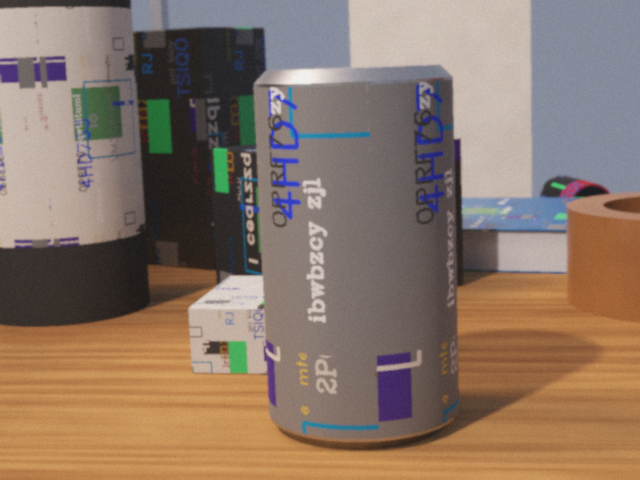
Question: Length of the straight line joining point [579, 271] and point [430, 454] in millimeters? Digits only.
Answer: 213

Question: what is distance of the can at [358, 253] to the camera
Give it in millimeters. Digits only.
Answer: 339

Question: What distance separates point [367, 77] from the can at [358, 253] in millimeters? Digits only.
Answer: 54

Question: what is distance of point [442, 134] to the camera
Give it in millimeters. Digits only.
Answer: 348

